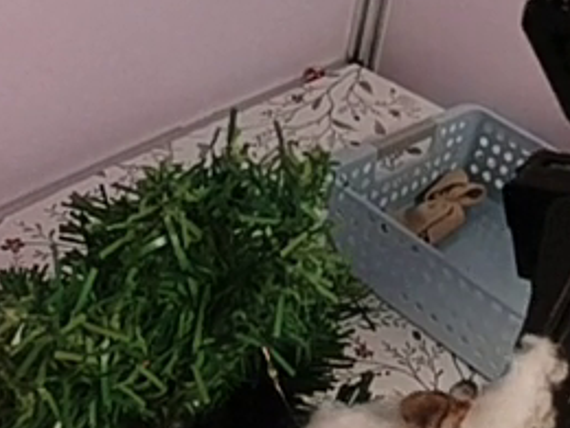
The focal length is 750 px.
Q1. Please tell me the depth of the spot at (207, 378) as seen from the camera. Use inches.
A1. about 8.4 inches

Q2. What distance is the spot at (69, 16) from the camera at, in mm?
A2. about 597 millimetres

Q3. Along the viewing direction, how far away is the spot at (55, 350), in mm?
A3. about 192 millimetres

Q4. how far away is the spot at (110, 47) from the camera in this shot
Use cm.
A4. about 65.1 centimetres

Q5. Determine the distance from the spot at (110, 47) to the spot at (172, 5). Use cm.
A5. about 7.4 centimetres

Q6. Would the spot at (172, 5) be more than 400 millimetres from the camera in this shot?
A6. yes

